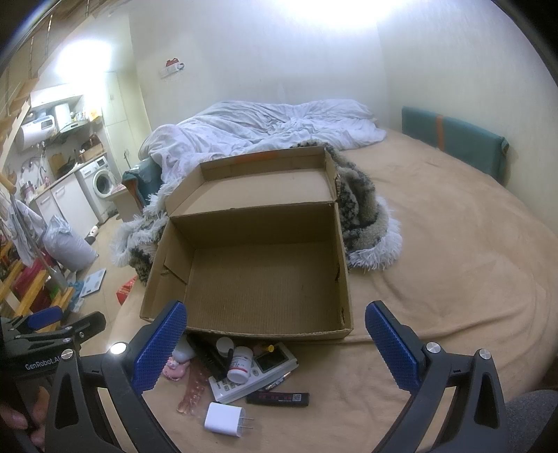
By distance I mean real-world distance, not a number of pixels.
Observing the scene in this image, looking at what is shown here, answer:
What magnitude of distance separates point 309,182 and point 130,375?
0.367 meters

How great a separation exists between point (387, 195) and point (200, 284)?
546 mm

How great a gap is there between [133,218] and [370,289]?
105.4cm

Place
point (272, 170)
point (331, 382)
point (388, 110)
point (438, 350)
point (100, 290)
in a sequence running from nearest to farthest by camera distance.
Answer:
point (438, 350) → point (331, 382) → point (272, 170) → point (100, 290) → point (388, 110)

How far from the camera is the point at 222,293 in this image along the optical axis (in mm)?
355

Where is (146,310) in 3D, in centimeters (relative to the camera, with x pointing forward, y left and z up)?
(25.8, 18.9, -10.0)

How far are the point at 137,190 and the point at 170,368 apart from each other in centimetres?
53.6

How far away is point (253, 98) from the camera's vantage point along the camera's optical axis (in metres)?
1.438

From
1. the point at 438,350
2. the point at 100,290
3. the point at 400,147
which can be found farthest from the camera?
the point at 100,290

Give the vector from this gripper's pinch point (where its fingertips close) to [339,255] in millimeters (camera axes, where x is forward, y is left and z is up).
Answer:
(144, -80, 18)

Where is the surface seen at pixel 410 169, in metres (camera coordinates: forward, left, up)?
(0.699, -0.524, 0.284)

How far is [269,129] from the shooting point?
52.38 inches

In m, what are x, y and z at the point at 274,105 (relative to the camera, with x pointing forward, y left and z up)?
(1.381, 0.027, 1.023)

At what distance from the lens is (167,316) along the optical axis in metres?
0.087

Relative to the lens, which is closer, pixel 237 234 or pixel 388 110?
pixel 237 234

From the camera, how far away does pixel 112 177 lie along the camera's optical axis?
7.422 ft

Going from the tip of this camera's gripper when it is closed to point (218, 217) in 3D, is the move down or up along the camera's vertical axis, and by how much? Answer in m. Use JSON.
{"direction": "up", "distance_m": 0.075}

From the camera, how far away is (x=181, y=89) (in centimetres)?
132.9

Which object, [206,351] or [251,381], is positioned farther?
[206,351]

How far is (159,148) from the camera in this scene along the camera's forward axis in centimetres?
62.9

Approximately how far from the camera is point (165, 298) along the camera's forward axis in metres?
0.307

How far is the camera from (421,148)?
3.034 feet

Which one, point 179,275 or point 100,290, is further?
point 100,290

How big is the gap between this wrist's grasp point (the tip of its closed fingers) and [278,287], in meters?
0.220

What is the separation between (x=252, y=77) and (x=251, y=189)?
155.4 centimetres

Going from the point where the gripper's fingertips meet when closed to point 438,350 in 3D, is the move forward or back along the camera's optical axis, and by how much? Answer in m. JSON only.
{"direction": "back", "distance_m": 0.072}

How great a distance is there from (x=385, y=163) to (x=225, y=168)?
0.669m
